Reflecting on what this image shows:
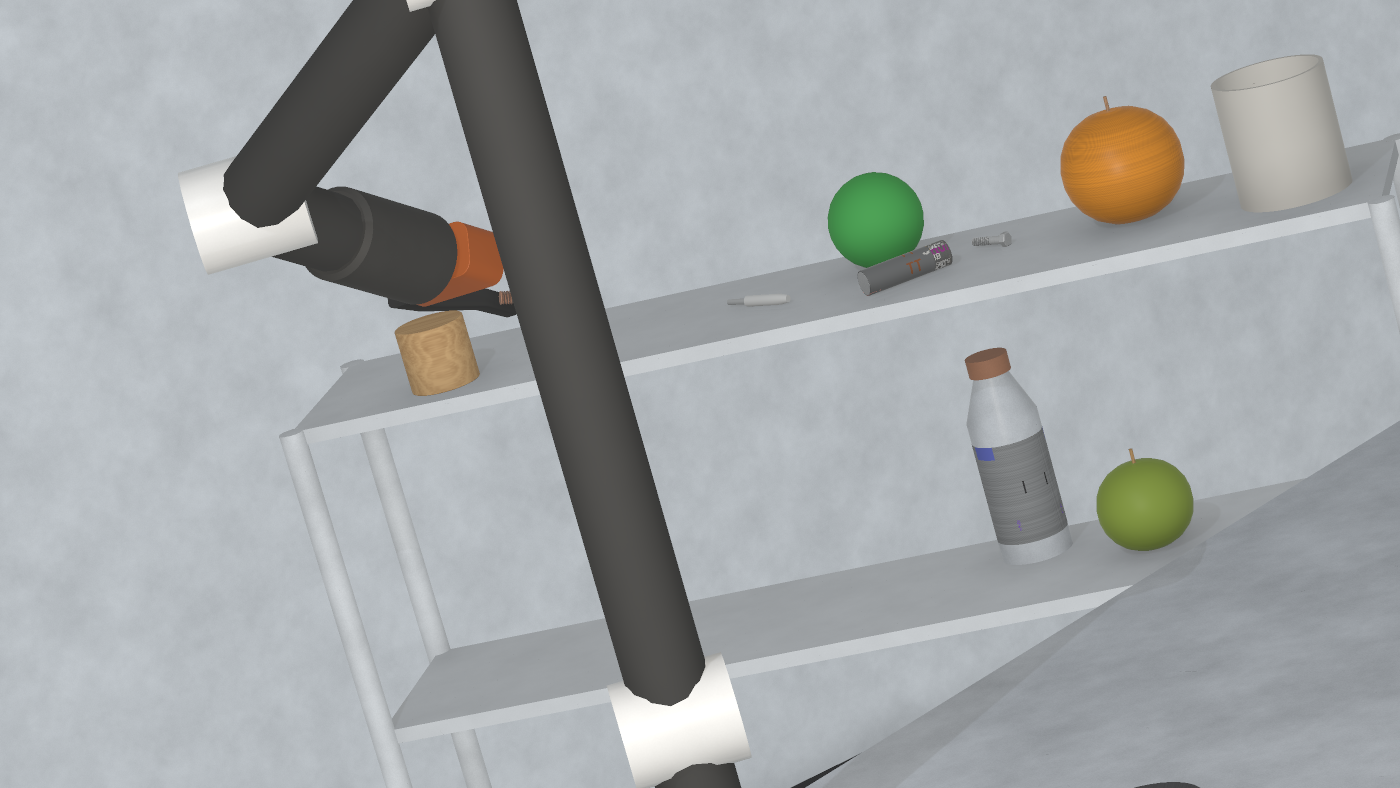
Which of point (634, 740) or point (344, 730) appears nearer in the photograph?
point (634, 740)

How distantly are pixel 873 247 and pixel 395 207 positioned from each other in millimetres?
770

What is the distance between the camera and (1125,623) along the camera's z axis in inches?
109.40

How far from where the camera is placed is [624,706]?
2.475m

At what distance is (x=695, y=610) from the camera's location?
356.1cm

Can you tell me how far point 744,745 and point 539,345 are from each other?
231 millimetres

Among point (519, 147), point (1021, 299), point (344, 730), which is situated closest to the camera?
point (519, 147)

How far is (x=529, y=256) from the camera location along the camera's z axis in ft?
7.892

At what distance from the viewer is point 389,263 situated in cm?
266.1

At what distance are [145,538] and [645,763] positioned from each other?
2430 millimetres

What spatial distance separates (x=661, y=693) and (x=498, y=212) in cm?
26.0

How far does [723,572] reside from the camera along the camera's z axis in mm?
5211

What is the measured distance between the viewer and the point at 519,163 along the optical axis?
94.15 inches

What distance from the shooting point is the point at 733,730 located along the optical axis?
2.474 metres

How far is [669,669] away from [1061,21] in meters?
3.005

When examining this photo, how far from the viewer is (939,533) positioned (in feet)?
17.572

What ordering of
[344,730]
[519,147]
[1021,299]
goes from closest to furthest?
[519,147] → [344,730] → [1021,299]

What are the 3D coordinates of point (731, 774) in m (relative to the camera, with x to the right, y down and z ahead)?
(0.016, 0.192, 2.496)

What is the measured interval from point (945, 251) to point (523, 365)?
0.308m

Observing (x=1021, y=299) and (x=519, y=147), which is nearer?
(x=519, y=147)

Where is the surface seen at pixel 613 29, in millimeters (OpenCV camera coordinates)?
(-89, -376, 5092)

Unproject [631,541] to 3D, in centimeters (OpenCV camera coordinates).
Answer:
(-3.4, 7.3, 244.8)

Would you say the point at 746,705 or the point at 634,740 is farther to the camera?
the point at 746,705
